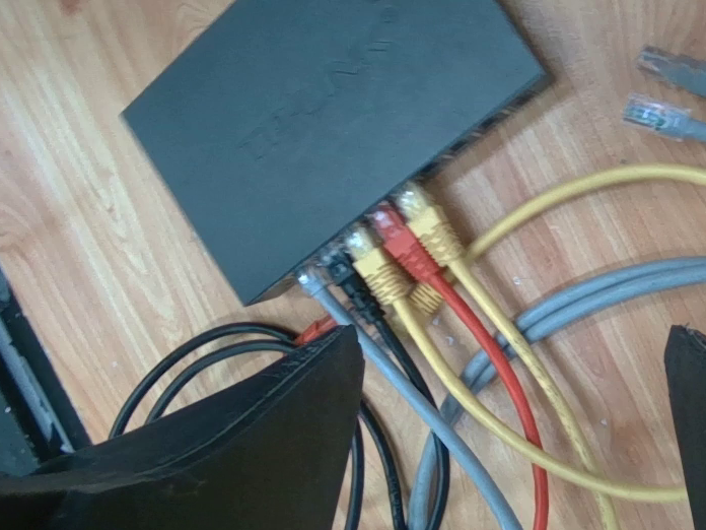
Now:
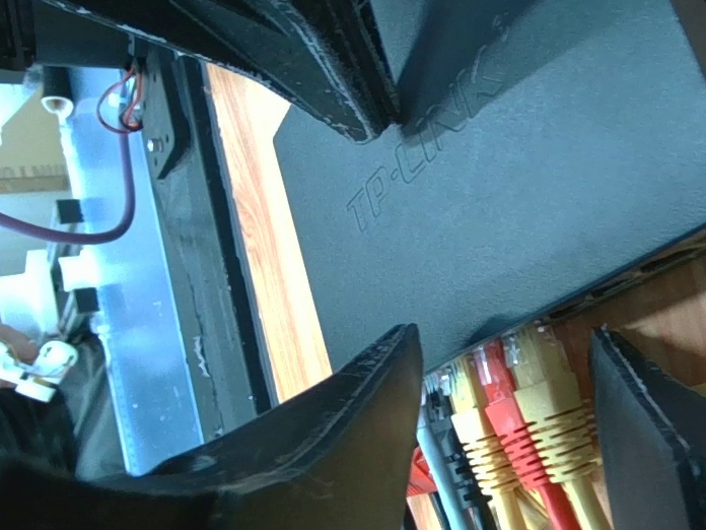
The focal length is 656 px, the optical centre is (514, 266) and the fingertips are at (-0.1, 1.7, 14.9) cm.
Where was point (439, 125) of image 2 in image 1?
[340, 73]
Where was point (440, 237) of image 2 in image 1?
[346, 139]
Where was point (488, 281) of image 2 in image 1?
[391, 154]
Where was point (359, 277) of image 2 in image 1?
[256, 190]
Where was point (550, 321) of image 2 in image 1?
[421, 178]
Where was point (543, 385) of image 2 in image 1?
[428, 209]
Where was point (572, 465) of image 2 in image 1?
[452, 251]
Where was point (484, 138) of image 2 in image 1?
[380, 74]
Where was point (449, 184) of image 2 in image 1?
[352, 106]
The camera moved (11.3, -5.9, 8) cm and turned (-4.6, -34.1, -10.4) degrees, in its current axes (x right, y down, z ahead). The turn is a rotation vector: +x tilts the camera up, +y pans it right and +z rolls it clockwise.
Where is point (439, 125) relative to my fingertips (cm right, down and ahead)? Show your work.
Match in image 1: (340, 73)
Lens distortion: small
With the camera's turn undone = (340, 73) rotated by (4.6, 34.1, 10.4) degrees = (789, 11)
Disparity in x = 789 − 439 = 350 px
Pixels from centre = 789 − 514 = 275 px
Depth = (focal length × move right − pixels from centre × move ahead) / disparity = (656 × 11.3 − 275 × 8) / 350 = (7412.8 − 2200) / 350 = 5212.8 / 350 = 14.9 cm
Right of the camera = (x − centre x) × depth / focal length = (439 − 514) × 14.9 / 656 = -1.7 cm
Down from the camera = (y − centre y) × depth / focal length = (125 − 266) × 14.9 / 656 = -3.2 cm
From the fingertips = (right, down, depth) − fingertips = (-1.7, -3.2, 14.9) − (-0.1, 1.7, 14.9) = (-1.6, -4.9, 0.0) cm
Between the fingers? no
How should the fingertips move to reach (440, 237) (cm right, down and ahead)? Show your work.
Match in image 1: (346, 139)
Lens distortion: small
With the camera's turn undone = (346, 139) rotated by (4.6, 34.1, 10.4) degrees = (782, 83)
Disparity in x = 782 − 440 = 342 px
Pixels from centre = 782 − 514 = 268 px
Depth = (focal length × move right − pixels from centre × move ahead) / disparity = (656 × 11.3 − 268 × 8) / 342 = (7412.8 − 2144) / 342 = 5268.8 / 342 = 15.4 cm
Right of the camera = (x − centre x) × depth / focal length = (440 − 514) × 15.4 / 656 = -1.7 cm
Down from the camera = (y − centre y) × depth / focal length = (237 − 266) × 15.4 / 656 = -0.7 cm
From the fingertips = (right, down, depth) − fingertips = (-1.7, -0.7, 15.4) − (-0.1, 1.7, 14.9) = (-1.6, -2.4, 0.5) cm
Between the fingers? no
